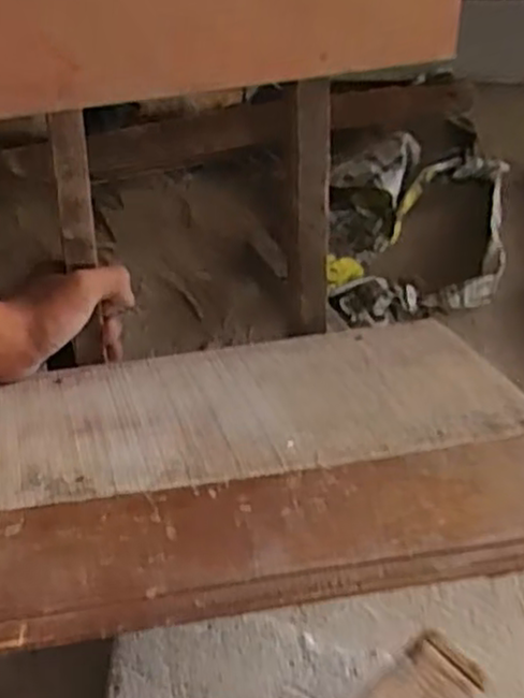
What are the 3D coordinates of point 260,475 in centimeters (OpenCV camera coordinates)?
(-0.3, 7.2, 43.6)

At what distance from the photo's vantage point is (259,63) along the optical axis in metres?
0.483

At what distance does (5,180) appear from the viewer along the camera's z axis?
0.754 meters

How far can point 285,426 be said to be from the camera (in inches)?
18.72

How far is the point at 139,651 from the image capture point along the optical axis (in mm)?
519

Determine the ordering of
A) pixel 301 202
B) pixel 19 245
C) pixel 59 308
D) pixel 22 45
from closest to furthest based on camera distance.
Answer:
pixel 22 45, pixel 59 308, pixel 301 202, pixel 19 245

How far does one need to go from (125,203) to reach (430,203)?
12.56 inches

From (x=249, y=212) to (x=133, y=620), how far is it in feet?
1.726

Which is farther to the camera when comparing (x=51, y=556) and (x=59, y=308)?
(x=59, y=308)

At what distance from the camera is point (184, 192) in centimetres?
83.2

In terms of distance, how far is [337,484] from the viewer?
1.416ft

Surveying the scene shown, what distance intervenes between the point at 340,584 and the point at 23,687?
297mm

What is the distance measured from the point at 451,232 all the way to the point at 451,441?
1.322 feet

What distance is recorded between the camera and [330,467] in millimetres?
446

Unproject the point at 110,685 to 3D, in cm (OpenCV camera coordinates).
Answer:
(-10.4, 23.1, 50.6)

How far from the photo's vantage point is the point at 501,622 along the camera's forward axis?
646 mm

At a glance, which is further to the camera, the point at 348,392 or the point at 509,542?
the point at 348,392

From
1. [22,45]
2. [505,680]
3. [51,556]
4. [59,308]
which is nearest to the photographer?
[51,556]

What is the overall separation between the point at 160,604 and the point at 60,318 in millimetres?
211

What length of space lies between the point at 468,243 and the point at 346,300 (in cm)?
14.6

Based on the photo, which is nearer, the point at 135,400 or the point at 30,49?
the point at 30,49

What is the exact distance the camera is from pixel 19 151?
77.3 centimetres

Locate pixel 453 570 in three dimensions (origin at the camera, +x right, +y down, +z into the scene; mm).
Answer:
(89, 108, 390)
